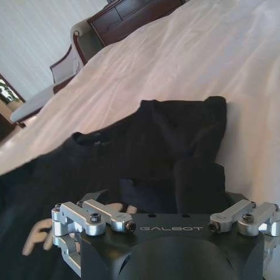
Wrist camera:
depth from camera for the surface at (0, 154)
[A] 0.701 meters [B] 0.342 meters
[A] 0.701 meters
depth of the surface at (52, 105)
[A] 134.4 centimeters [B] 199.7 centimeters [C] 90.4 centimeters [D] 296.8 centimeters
[C] 90.4 centimeters
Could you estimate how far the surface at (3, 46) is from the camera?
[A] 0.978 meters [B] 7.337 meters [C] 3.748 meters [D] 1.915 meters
[C] 3.748 meters
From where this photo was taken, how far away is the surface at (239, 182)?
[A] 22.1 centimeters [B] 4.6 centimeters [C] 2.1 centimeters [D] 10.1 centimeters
[A] 22.1 centimeters
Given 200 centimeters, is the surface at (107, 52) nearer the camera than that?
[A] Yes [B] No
[A] Yes
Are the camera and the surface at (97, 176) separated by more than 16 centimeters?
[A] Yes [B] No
[A] Yes
